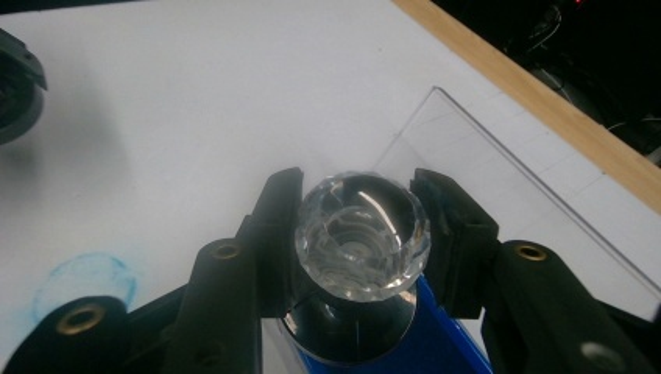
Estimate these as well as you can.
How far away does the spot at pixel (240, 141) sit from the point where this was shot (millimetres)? Around 262 millimetres.
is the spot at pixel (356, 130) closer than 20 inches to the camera Yes.
